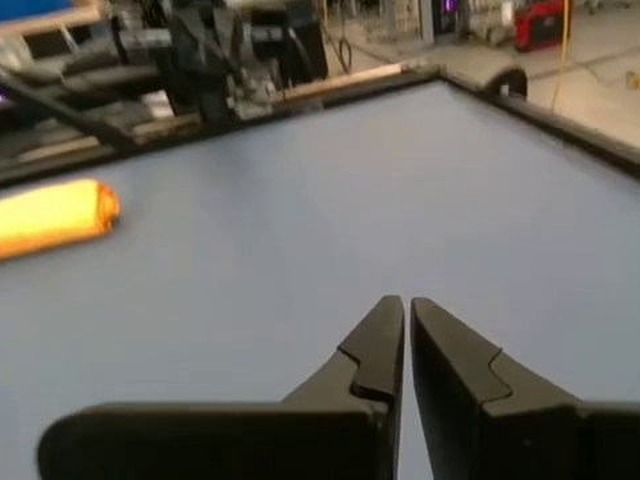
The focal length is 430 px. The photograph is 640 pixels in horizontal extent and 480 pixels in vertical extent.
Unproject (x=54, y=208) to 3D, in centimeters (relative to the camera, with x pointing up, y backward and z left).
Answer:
(3.4, -49.0, 28.4)

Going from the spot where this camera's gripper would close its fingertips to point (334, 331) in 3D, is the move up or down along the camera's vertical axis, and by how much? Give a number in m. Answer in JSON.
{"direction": "down", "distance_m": 0.045}

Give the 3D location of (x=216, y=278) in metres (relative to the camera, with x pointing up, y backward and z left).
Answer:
(-0.034, -0.392, 0.090)

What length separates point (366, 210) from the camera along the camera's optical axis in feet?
1.436

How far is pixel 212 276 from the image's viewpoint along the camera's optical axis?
39.5 centimetres

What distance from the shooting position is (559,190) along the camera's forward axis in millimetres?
394

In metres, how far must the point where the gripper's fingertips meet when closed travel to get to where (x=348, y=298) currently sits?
0.224

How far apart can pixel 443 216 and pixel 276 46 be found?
0.998ft

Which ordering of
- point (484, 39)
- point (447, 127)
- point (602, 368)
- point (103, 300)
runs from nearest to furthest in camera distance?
1. point (602, 368)
2. point (103, 300)
3. point (447, 127)
4. point (484, 39)

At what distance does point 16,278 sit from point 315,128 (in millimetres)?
418

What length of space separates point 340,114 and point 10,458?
0.591 m

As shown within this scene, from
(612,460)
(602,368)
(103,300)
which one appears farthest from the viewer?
(103,300)

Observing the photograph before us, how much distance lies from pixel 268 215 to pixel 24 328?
23.4cm

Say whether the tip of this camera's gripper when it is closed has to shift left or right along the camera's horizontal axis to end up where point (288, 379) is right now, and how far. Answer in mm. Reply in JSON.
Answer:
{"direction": "left", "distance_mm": 40}

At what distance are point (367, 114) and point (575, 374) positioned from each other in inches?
21.14

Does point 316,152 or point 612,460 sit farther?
point 316,152

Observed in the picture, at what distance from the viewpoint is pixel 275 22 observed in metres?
0.515

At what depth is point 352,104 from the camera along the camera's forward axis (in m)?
0.730

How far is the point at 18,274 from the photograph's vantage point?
46.5cm

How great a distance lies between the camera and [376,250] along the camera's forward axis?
0.375 meters

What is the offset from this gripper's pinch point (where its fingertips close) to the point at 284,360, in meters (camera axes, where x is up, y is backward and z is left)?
(-0.061, -0.181, 0.043)

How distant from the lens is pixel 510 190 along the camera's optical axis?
41.3cm

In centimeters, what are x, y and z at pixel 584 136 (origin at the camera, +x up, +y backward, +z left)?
(11.2, -44.2, -28.7)

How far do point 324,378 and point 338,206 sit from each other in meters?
0.396

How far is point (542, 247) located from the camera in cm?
32.8

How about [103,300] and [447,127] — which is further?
[447,127]

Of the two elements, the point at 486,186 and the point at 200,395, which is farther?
the point at 486,186
